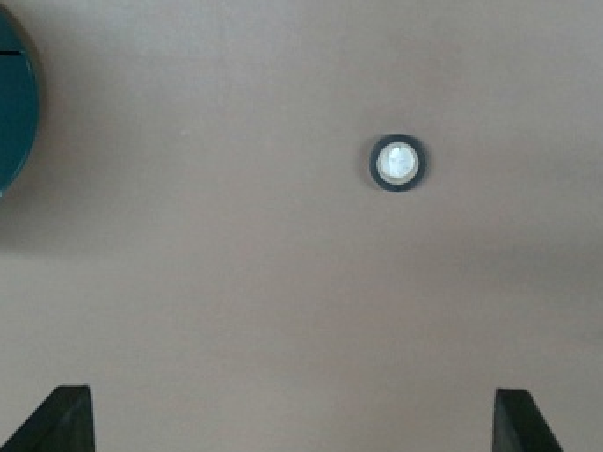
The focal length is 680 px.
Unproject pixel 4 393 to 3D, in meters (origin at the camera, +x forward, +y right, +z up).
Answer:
(0.721, -0.302, -0.169)

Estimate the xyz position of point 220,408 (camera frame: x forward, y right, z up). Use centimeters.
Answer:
(70.3, -8.0, -18.2)

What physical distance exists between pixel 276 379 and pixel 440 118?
0.301 m

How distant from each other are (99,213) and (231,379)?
0.683 ft

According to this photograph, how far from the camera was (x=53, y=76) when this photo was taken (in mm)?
644

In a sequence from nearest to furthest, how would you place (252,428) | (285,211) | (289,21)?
(289,21) < (285,211) < (252,428)

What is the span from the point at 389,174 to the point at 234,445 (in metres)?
0.319

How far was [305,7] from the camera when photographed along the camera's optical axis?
60.9 centimetres

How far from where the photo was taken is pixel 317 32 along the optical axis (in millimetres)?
613

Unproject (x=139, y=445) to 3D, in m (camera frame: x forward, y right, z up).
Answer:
(0.720, -0.164, -0.223)

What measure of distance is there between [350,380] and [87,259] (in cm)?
28.5

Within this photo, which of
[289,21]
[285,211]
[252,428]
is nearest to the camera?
[289,21]

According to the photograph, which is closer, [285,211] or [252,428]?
[285,211]

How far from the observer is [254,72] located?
627 millimetres

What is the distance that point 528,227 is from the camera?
63.4cm

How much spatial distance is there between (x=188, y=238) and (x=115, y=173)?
9.4 centimetres

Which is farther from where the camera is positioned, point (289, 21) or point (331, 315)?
point (331, 315)

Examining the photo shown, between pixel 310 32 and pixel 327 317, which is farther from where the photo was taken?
pixel 327 317

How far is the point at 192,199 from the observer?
2.160 ft

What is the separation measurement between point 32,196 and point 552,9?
520mm

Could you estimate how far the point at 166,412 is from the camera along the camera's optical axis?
2.326 feet

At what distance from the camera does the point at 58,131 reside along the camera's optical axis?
65.5 centimetres

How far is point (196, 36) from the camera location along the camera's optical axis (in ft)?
2.047
